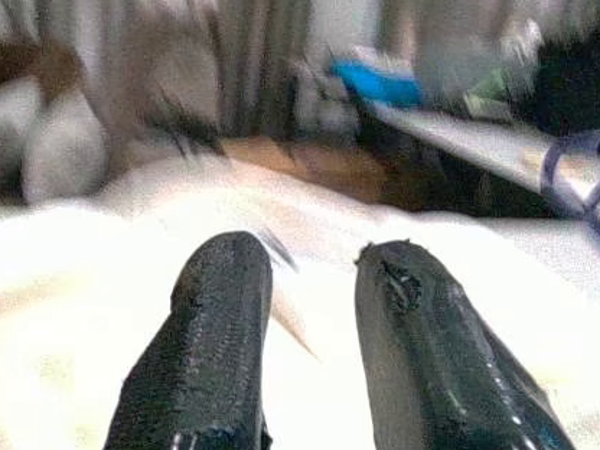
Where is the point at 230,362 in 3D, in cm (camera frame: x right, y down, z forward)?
(-0.8, 1.5, 6.5)

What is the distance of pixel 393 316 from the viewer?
0.258ft

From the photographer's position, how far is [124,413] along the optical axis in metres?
0.062

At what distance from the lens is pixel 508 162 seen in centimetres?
94.4

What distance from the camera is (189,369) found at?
0.063 metres

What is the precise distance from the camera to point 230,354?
0.216ft

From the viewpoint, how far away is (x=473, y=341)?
7.0 cm

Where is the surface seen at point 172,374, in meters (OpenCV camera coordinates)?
(-0.014, 0.016, 0.063)

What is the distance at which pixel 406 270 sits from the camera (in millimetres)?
84

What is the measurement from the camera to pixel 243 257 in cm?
8.7

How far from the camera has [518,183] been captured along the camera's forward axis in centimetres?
91.2

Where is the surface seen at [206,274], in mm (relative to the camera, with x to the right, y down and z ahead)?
(-13, 7, 81)
